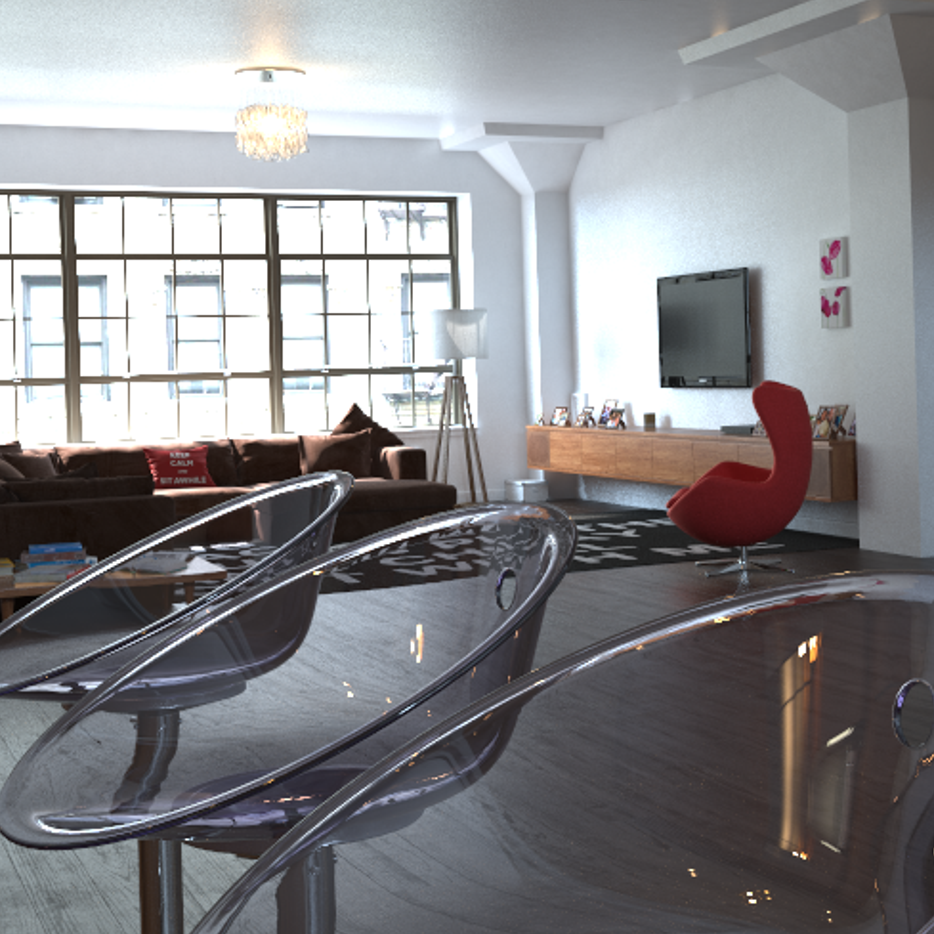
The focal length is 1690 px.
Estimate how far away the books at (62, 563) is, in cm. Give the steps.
Endpoints: (17, 563), (98, 560)
Actual size ≈ 37.3 cm
Apparent size = √((98 − 17)² + (563 − 560)²) = 81 px
Distance from the camera = focal length × actual size / apparent size = 1690 × 37.3 / 81 = 778.2 cm
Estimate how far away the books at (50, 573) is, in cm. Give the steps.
Endpoints: (16, 571), (95, 563)
Actual size ≈ 34.9 cm
Apparent size = √((95 − 16)² + (571 − 563)²) = 79 px
Distance from the camera = focal length × actual size / apparent size = 1690 × 34.9 / 79 = 746.6 cm
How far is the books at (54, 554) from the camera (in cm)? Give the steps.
Endpoints: (21, 556), (85, 554)
Actual size ≈ 29.5 cm
Apparent size = √((85 − 21)² + (556 − 554)²) = 64 px
Distance from the camera = focal length × actual size / apparent size = 1690 × 29.5 / 64 = 779.0 cm
